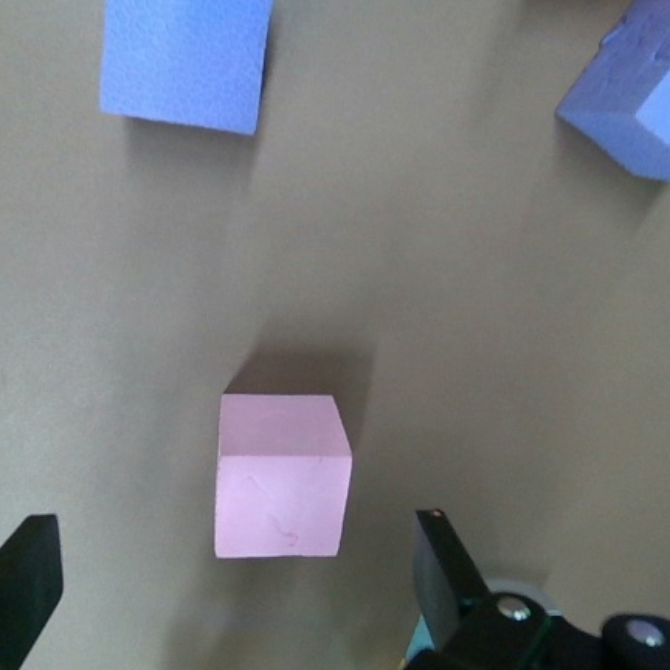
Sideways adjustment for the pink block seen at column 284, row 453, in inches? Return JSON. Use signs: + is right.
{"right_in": 0.6}
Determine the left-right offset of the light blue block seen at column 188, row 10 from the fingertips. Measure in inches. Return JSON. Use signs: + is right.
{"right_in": -0.8}
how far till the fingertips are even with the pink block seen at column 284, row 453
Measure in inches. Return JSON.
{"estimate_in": 4.5}
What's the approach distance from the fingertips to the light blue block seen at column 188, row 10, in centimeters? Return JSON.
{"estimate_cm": 6.5}
